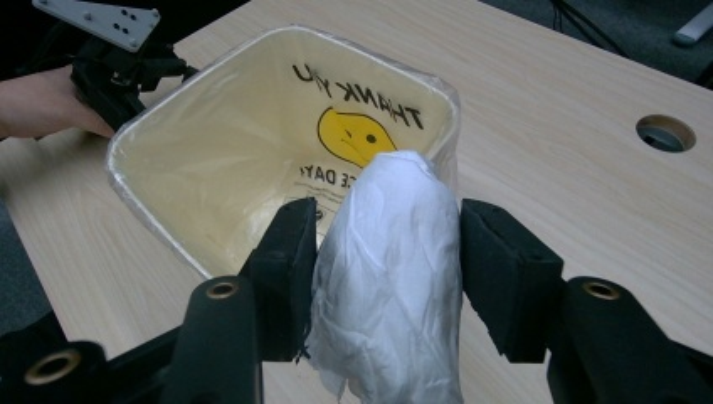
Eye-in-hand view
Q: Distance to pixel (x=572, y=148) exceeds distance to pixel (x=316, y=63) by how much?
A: 3.5 inches
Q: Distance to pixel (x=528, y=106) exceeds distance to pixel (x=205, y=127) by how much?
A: 5.3 inches
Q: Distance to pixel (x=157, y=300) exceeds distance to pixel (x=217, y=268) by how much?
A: 5.6 inches
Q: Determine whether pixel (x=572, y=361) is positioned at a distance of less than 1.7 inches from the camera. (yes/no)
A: no
